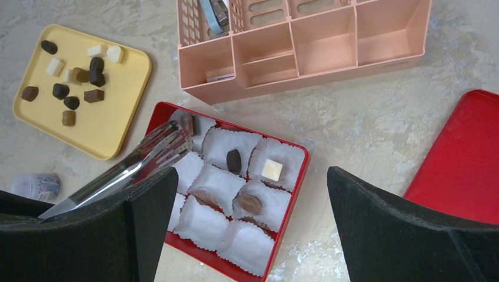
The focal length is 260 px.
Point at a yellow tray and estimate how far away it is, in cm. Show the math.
Pixel: (96, 135)
Endpoints: (60, 140), (101, 39)
Size in pixels = √((101 - 60)² + (140 - 39)²) = 109 px
Real size ≈ 22.4 cm
Depth = focal length · real size / size in pixels = 260 · 22.4 / 109 = 53.4 cm
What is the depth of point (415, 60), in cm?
33.9
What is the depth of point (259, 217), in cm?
38.4
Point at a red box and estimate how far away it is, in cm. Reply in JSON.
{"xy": [206, 257], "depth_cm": 37.8}
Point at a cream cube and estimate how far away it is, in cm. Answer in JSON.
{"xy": [272, 167], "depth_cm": 38.1}
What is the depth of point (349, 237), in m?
0.12
